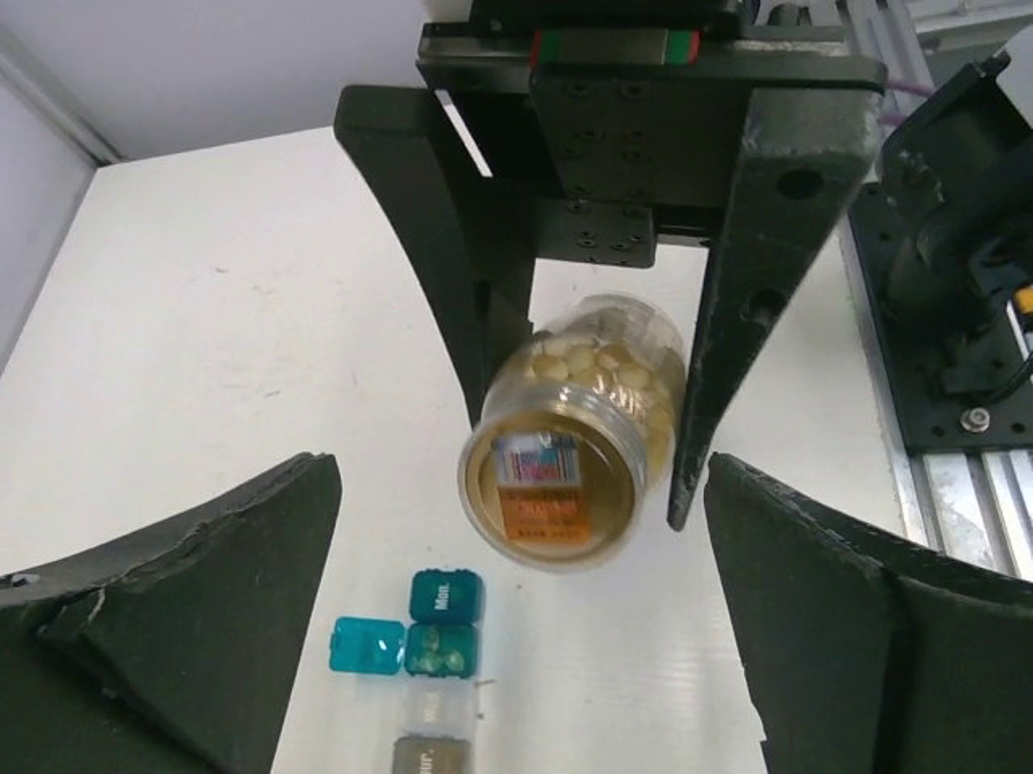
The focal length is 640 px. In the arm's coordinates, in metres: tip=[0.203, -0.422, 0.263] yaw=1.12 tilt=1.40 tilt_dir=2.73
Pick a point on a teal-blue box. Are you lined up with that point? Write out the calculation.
Teal-blue box: at (446, 597)
Going straight down, the gripper lands at: (620, 634)
Error right in the picture ~ -0.094 m
Error up in the picture ~ 0.019 m
Picture right, in the arm's axes = (cos(yaw), sin(yaw)) = (cos(1.12), sin(1.12)) = (0.436, 0.900)
Picture up, in the arm's axes = (-sin(yaw), cos(yaw)) = (-0.900, 0.436)
Move = error right * picture right + error up * picture up = -0.094 * (0.436, 0.900) + 0.019 * (-0.900, 0.436) = (-0.058, -0.076) m
Goal = tip + move = (0.203, -0.422) + (-0.058, -0.076) = (0.145, -0.498) m
Length of the move = sqrt((-0.058)**2 + (-0.076)**2) = 0.096 m
Lined up (within 0.02 m)? 0.096 >= 0.02, so no
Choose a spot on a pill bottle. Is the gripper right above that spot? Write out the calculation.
Pill bottle: at (568, 447)
Going straight down, the gripper lands at: (620, 634)
Error right in the picture ~ 0.016 m, after correcting for the viewing angle (in raw pixels, the point is left of the landing spot)
Error up in the picture ~ -0.005 m, after correcting for the viewing angle (in raw pixels, the point is above the landing spot)
Picture right, in the arm's axes = (cos(yaw), sin(yaw)) = (cos(1.12), sin(1.12)) = (0.436, 0.900)
Picture up, in the arm's axes = (-sin(yaw), cos(yaw)) = (-0.900, 0.436)
Move = error right * picture right + error up * picture up = 0.016 * (0.436, 0.900) + (-0.005) * (-0.900, 0.436) = (0.011, 0.012) m
Goal = tip + move = (0.203, -0.422) + (0.011, 0.012) = (0.214, -0.410) m
Length of the move = sqrt(0.011**2 + 0.012**2) = 0.016 m
Lined up (within 0.02 m)? 0.016 < 0.02, so yes
